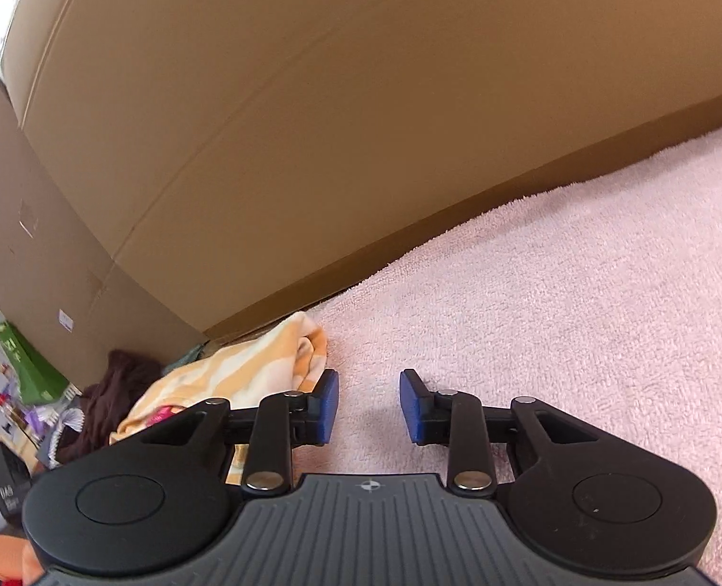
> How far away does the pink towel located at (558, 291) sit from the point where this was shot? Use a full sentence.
The z-distance from the camera to the pink towel located at (558, 291) is 0.143 metres.
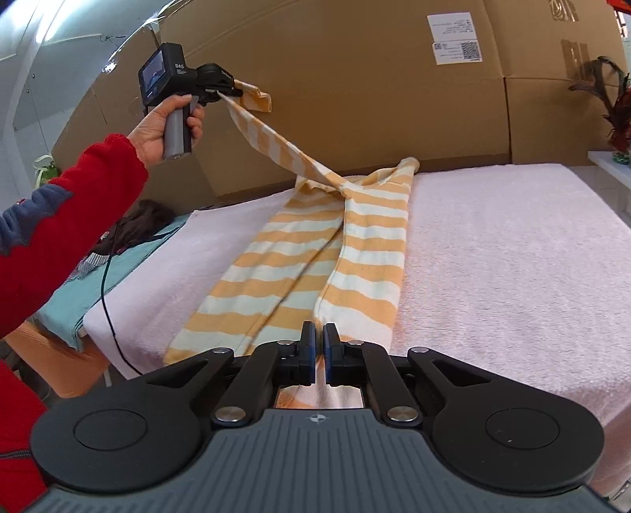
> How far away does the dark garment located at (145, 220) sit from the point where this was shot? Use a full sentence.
The z-distance from the camera to the dark garment located at (145, 220) is 0.716 metres.
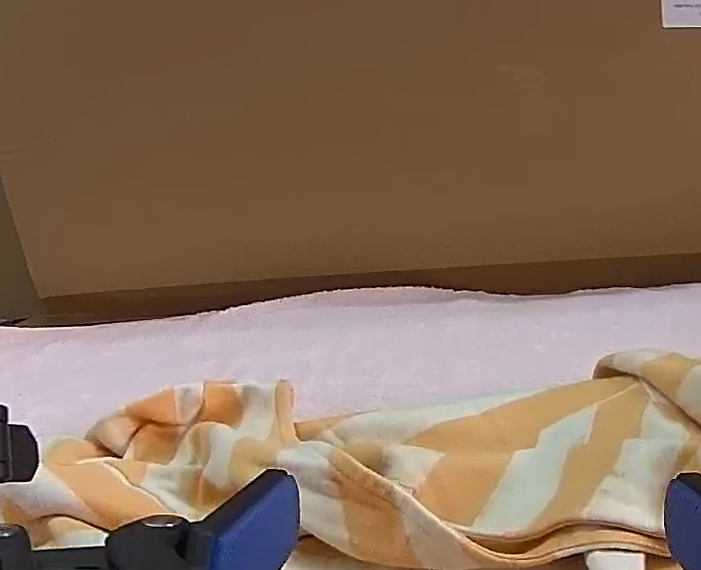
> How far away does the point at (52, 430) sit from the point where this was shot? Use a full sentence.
The z-distance from the camera to the point at (52, 430) is 0.436 metres.
